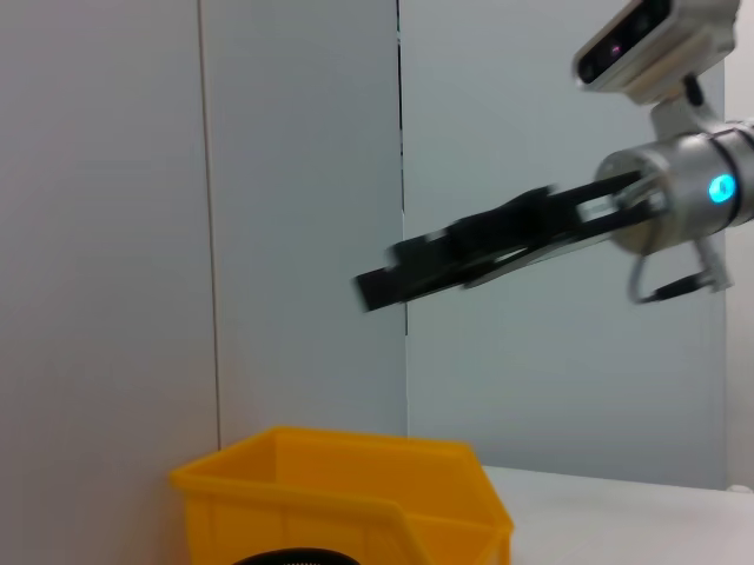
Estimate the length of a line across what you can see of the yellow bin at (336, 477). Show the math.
Actual span ≈ 23.5 cm
Edges: (185, 496), (496, 496)
Apparent span = 496 - 185 = 311 px
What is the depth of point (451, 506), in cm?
57.0
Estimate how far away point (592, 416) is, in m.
0.902
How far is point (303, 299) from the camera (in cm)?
72.5
